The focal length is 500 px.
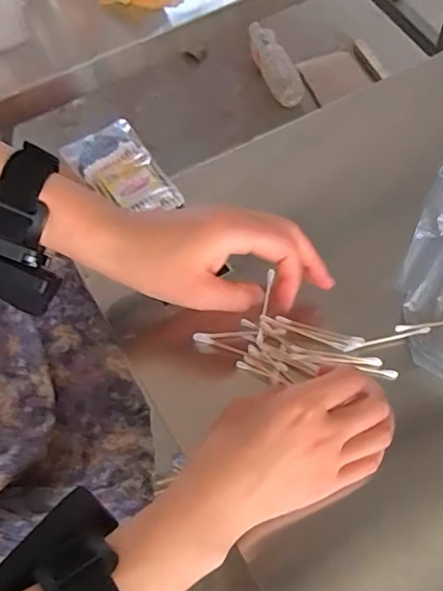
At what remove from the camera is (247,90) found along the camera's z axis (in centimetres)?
131.4

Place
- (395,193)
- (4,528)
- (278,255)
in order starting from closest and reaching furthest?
(278,255), (4,528), (395,193)

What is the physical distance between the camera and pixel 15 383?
46.2 centimetres

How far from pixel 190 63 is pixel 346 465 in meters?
1.224

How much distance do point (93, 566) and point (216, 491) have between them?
7.1cm

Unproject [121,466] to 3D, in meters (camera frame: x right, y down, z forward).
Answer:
(-0.086, 0.150, 0.430)

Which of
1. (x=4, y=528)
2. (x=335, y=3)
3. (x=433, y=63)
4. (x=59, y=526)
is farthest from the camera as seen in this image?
(x=335, y=3)

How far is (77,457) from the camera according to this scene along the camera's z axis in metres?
0.471

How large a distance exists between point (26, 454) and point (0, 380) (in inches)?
3.04

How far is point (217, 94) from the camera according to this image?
1.318 meters

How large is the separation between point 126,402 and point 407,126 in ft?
2.720

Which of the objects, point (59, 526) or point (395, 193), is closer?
point (59, 526)

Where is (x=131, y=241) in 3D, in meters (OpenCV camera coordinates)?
(-0.053, -0.029, 0.334)

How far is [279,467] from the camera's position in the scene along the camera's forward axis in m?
0.275

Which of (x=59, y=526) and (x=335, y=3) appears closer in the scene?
(x=59, y=526)

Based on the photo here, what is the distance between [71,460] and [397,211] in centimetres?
90.5

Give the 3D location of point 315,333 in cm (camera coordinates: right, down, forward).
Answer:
(7.4, 3.1, 38.8)

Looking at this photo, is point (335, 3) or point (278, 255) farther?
point (335, 3)

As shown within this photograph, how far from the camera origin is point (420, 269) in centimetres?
40.1

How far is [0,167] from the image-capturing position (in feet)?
1.082

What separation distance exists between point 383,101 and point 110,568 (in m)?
1.005

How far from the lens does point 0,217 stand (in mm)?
332

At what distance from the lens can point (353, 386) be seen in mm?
301
